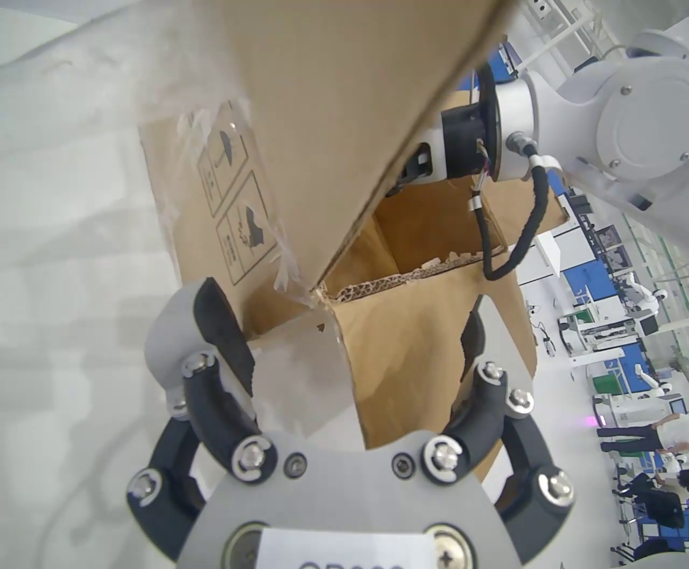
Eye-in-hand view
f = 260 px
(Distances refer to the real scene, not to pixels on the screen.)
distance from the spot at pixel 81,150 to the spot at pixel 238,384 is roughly 24.9 cm
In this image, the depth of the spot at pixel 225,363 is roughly 8.4 cm.
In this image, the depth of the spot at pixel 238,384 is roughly 8.5 cm.
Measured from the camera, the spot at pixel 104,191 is 19.2 cm away.
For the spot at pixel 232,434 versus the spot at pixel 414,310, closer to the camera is the spot at pixel 232,434.
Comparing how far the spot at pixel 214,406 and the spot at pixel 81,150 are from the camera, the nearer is the spot at pixel 214,406.
